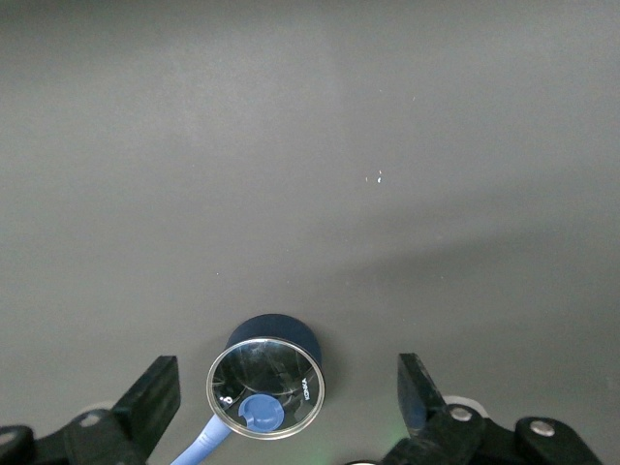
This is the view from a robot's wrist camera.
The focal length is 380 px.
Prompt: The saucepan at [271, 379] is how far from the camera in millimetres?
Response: 553

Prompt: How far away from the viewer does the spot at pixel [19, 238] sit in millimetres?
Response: 576

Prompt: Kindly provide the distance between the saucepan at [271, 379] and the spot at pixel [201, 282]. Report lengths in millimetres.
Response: 184

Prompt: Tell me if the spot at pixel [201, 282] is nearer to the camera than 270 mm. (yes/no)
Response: No.

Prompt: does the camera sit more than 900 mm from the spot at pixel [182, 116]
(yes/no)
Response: No.

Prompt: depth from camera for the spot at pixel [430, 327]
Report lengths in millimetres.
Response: 606

